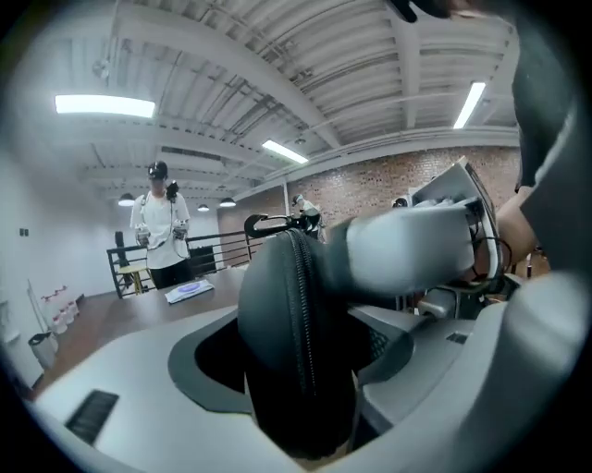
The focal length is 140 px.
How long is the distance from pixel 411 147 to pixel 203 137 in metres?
4.902

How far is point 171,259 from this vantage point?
918 mm

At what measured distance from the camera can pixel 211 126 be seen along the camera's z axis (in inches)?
85.92

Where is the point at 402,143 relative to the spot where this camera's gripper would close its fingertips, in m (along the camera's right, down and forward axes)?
(2.805, -2.312, 2.524)

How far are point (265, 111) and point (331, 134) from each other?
5.080 ft

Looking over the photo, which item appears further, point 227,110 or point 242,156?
point 242,156

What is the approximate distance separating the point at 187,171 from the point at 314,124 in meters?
3.775

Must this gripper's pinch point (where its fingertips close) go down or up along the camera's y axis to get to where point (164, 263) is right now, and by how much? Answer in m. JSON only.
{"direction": "down", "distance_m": 0.197}

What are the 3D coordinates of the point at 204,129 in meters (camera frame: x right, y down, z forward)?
(-1.809, -2.141, 2.237)

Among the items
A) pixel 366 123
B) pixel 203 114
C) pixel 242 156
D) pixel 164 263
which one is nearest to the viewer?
pixel 164 263

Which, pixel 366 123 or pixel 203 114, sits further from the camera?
pixel 366 123

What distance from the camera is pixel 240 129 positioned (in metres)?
2.520

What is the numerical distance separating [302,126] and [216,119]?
1764 millimetres

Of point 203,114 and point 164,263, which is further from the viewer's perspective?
point 203,114

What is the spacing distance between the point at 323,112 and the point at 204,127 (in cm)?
237.8

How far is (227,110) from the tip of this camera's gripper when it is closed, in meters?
3.049

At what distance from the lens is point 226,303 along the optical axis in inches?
19.28

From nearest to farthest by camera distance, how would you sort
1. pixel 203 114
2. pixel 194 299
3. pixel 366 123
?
pixel 194 299 → pixel 203 114 → pixel 366 123

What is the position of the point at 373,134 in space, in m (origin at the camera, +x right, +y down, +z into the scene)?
(2.091, -2.527, 2.860)

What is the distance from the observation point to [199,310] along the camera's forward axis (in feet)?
1.408

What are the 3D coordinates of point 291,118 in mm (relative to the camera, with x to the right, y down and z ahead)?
(-1, -2297, 2360)

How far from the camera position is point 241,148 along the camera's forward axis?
10.488 feet

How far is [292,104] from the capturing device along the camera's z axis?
1771mm

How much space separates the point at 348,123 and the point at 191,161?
12.981 feet

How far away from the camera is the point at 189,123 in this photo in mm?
1891

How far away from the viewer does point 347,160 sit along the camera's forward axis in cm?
351.1

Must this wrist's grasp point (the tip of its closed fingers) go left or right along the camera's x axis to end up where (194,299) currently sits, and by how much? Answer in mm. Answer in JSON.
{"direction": "left", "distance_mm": 431}
